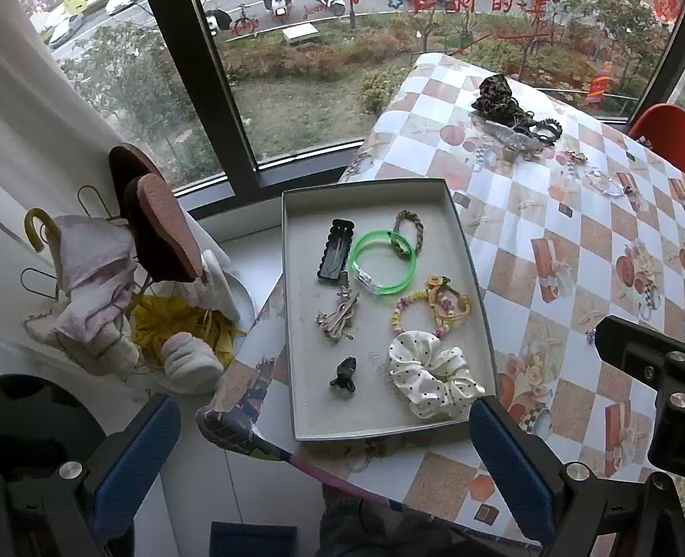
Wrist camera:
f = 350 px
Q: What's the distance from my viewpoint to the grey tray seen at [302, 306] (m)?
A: 0.394
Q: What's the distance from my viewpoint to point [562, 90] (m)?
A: 0.862
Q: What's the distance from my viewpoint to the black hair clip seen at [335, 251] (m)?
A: 0.416
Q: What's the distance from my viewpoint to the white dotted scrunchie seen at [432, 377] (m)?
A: 0.321
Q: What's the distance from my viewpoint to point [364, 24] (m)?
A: 0.643
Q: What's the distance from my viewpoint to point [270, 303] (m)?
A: 0.413
